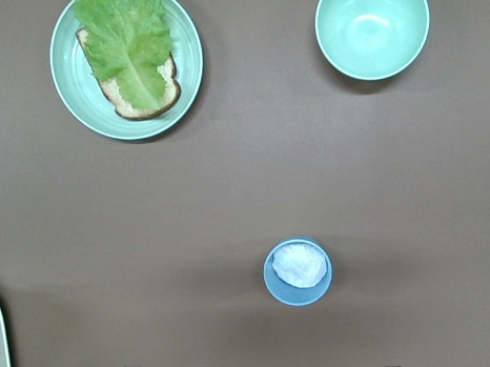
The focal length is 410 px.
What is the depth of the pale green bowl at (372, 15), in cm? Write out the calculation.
Actual span ≈ 13.5 cm
Edges: (315, 22), (428, 22)
Span in the image = 428 - 315 = 113 px
Distance from the camera = focal length × actual span / span in the image = 410 × 13.5 / 113 = 49.0 cm
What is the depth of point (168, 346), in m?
0.594
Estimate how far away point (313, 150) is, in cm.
55.4
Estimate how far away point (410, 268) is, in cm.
57.0
